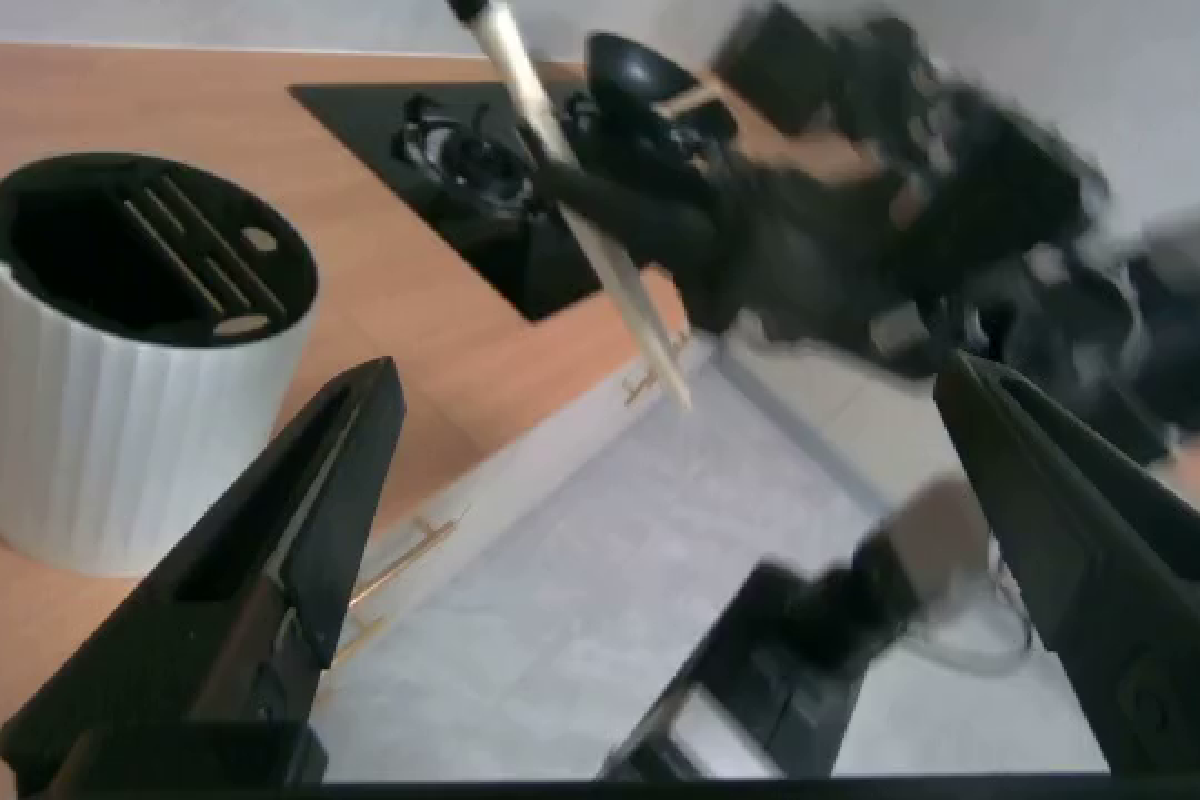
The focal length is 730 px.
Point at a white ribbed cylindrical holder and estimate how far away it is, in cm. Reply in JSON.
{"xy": [112, 381], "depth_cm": 30.4}
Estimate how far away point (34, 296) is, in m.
0.284
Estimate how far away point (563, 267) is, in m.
0.943
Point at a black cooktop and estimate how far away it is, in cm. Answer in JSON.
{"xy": [467, 165], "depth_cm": 94.3}
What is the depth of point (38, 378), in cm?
30.3
